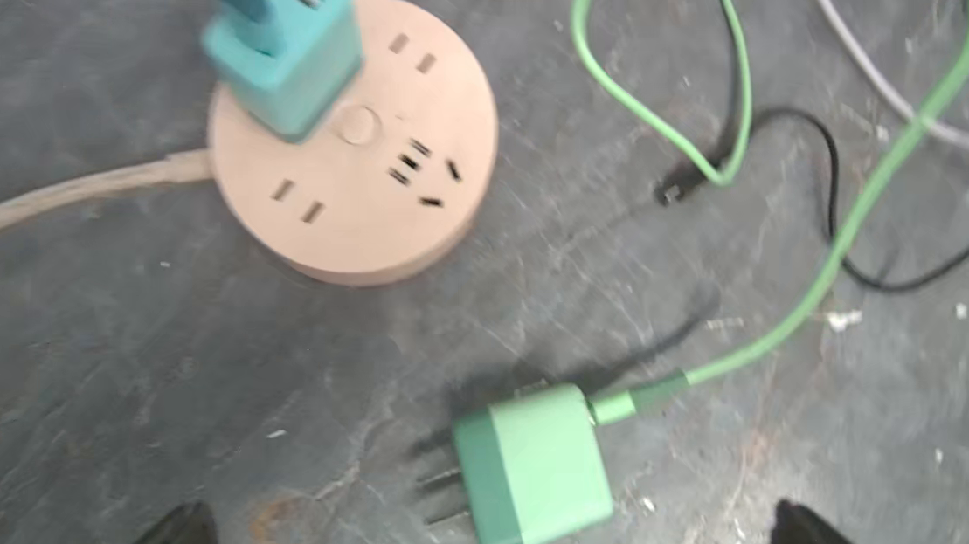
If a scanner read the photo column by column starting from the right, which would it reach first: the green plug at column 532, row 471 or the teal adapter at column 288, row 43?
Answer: the green plug
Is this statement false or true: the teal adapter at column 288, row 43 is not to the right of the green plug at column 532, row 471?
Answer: true
